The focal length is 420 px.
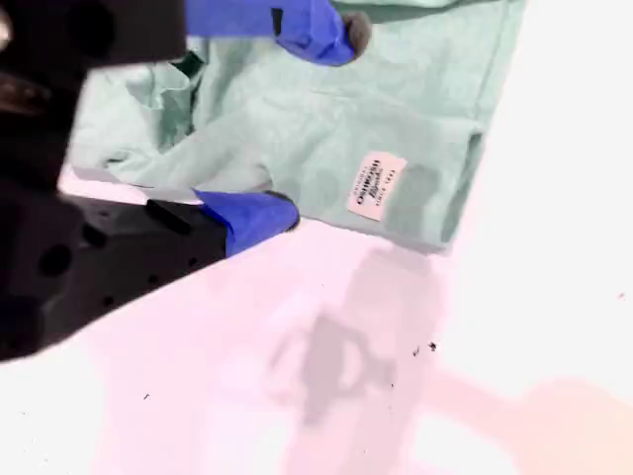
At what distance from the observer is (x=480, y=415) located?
5.68 inches

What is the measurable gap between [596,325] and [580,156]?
0.055m

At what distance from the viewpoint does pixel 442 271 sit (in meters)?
0.151

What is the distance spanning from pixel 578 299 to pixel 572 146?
50 millimetres

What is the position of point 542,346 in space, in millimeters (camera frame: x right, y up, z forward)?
(63, -40, 134)

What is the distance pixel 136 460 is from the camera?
0.842 ft

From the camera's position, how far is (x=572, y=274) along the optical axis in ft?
0.426

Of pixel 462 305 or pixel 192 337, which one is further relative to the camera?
pixel 192 337

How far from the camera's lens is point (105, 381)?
0.277 m

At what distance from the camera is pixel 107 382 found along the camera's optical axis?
27.6 centimetres

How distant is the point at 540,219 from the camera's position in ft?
0.445

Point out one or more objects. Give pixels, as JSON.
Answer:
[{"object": "small white label", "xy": [371, 186]}]

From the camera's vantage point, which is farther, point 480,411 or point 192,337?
point 192,337

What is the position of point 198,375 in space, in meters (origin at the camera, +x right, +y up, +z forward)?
(-0.073, -0.085, 0.226)

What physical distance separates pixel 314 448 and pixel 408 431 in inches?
1.94

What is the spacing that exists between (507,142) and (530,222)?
1.17 inches

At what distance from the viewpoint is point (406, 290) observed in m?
0.159
